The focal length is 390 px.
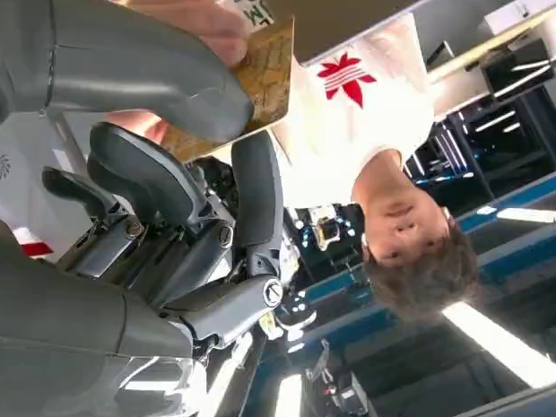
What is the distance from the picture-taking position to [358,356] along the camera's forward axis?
3.94m

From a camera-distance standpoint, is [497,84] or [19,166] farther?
[497,84]

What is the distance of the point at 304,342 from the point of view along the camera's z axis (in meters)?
4.24

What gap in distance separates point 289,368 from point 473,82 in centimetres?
309.6

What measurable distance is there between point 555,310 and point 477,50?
7.216 ft

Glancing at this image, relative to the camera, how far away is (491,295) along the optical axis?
3836mm

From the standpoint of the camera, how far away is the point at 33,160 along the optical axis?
4.250ft

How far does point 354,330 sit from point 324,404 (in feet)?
6.53

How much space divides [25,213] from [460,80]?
282.4 centimetres

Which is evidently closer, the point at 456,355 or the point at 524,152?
the point at 456,355

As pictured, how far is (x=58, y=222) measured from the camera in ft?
4.12

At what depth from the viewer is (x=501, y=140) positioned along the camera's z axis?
558.0 cm

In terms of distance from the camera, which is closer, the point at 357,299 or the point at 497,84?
the point at 497,84

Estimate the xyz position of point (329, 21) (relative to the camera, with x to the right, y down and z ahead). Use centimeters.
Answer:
(3.6, -13.2, 27.6)

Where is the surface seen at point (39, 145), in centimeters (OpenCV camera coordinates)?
(-87.9, -23.2, 136.2)

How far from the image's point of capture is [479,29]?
2.49 metres

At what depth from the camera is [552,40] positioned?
2613 mm

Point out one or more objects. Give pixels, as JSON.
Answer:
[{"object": "tan card", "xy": [269, 68]}]
